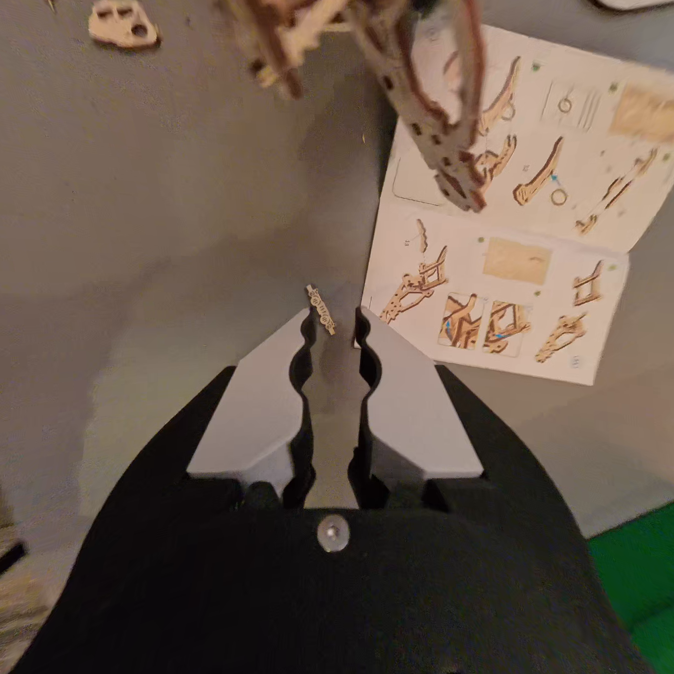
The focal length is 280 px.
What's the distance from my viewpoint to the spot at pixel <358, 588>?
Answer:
about 4.3 centimeters
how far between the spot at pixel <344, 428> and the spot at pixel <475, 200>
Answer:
about 14.0 centimeters
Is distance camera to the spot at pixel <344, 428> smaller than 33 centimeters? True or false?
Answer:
true
